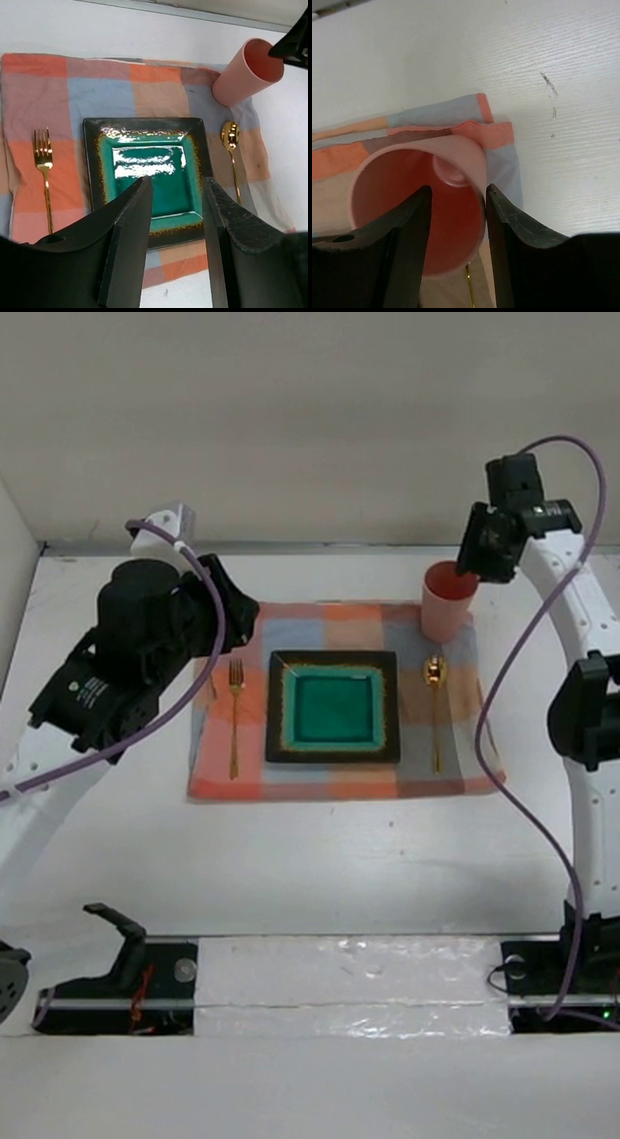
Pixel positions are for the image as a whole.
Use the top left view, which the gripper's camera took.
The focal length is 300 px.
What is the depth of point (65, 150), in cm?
43.7
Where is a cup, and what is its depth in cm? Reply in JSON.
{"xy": [246, 71], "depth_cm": 49.3}
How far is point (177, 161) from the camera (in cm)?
51.0
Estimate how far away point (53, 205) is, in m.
0.41
